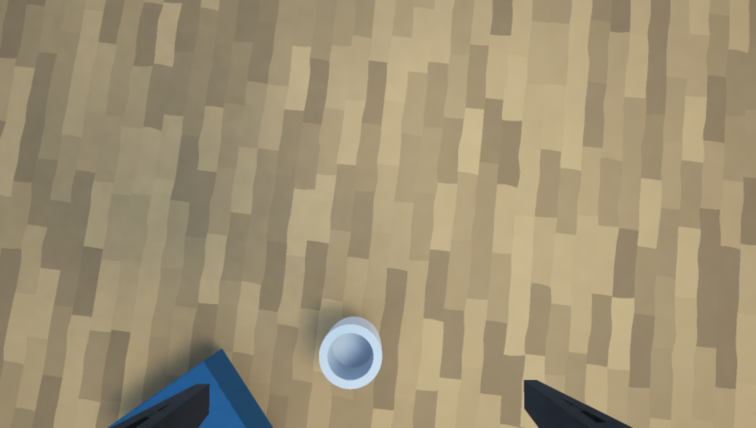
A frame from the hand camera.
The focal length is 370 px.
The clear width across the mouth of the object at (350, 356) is 2.5 centimeters.
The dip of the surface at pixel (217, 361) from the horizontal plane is 90°.
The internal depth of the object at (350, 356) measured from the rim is 1.9 centimeters.
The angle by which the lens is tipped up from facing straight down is 4°.
